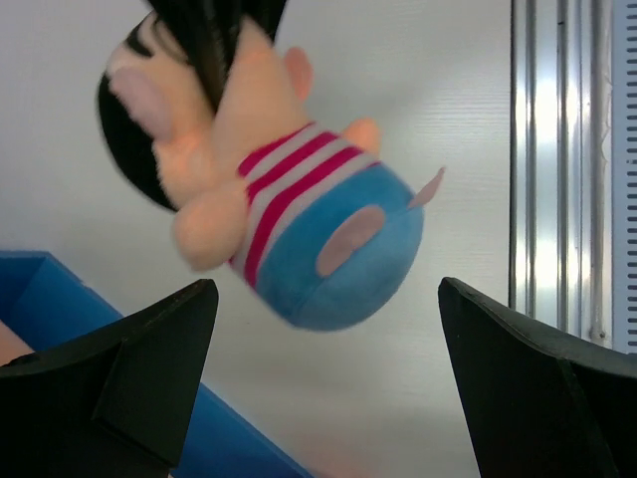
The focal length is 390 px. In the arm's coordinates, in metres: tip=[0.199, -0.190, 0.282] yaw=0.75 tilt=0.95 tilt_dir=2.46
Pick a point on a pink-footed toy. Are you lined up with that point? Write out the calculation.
Pink-footed toy: at (282, 198)
Going straight down, the gripper lands at: (326, 289)
Offset right in the image ~ -0.014 m
Offset up in the image ~ 0.033 m
Image right, in the arm's axes = (cos(yaw), sin(yaw)) = (cos(0.75), sin(0.75)) = (0.732, 0.682)
Image up, in the arm's axes = (-sin(yaw), cos(yaw)) = (-0.682, 0.732)
Move = offset right * image right + offset up * image up = -0.014 * (0.732, 0.682) + 0.033 * (-0.682, 0.732) = (-0.033, 0.015) m
Goal = tip + move = (0.199, -0.190) + (-0.033, 0.015) = (0.166, -0.175) m
Length of the move = sqrt((-0.033)**2 + 0.015**2) = 0.036 m
Lined up (within 0.02 m)? 0.036 >= 0.02, so no
